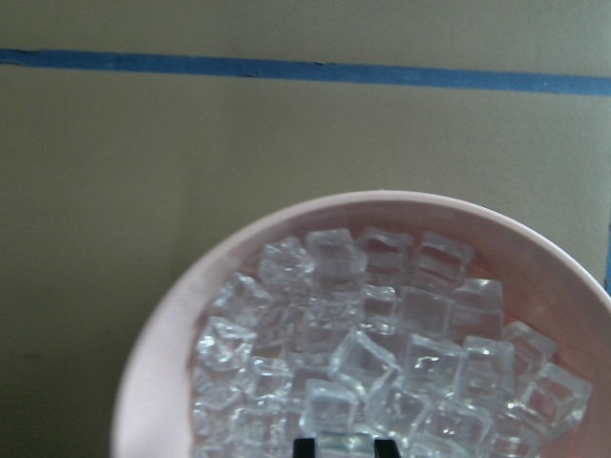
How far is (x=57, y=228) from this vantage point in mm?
257

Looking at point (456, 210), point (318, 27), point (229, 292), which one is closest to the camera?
point (456, 210)

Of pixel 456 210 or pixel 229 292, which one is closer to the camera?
pixel 456 210

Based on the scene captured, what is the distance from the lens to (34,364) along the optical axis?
10.31 inches

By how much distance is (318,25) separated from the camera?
246mm

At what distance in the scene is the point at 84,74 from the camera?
0.250m

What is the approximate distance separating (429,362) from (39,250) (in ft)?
0.736

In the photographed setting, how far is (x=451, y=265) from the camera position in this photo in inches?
7.98

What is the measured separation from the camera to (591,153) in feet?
0.815

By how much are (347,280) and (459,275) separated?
52 mm

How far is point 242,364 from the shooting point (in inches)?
8.28

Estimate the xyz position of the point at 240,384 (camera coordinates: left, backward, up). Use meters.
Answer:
(0.032, -0.211, -0.075)

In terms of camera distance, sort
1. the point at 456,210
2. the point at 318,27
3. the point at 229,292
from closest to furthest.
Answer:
the point at 456,210, the point at 229,292, the point at 318,27

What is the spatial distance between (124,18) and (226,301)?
0.564ft

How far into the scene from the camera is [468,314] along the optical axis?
0.203 m

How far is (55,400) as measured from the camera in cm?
26.3

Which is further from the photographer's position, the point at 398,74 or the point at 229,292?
the point at 398,74

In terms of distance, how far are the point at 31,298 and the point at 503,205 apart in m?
0.279

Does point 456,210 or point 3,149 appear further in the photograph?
point 3,149

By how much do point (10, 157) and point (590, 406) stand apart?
321 mm

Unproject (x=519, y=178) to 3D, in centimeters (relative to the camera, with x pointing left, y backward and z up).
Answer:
(-12.1, -25.0, 2.8)

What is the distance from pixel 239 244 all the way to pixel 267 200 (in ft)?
0.317

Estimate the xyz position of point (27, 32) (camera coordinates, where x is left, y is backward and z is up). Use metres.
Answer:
(0.159, -0.249, 0.111)
